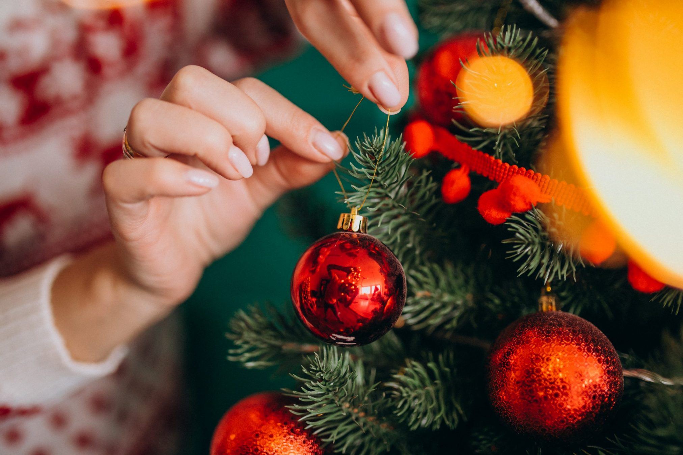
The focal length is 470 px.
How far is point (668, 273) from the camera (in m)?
0.221
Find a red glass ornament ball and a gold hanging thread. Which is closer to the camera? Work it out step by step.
Red glass ornament ball: at (554, 376), depth ~ 23.0 cm
Gold hanging thread: at (376, 163), depth ~ 26.6 cm
Comparison: 23.0 < 26.6
Closer to the camera: red glass ornament ball
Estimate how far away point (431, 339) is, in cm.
32.4
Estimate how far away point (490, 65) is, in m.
0.256
